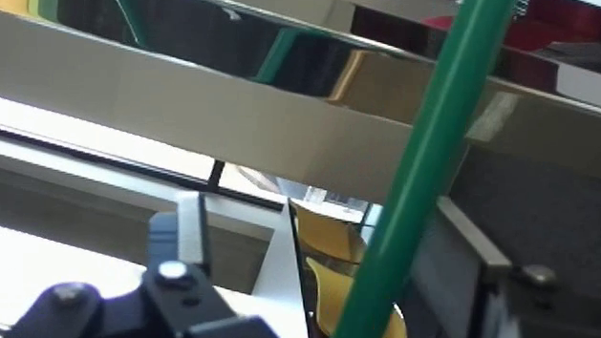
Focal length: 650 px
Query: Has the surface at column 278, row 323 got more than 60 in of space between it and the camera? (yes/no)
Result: yes
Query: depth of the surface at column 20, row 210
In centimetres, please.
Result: Somewhere near 356.6 cm.
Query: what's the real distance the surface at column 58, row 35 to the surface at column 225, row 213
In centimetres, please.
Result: I'd say 138.0 cm.
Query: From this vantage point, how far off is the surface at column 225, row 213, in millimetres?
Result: 3819 mm or so.
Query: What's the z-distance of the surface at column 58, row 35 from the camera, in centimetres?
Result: Approximately 327.7 cm.
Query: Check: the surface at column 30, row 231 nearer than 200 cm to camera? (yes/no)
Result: no
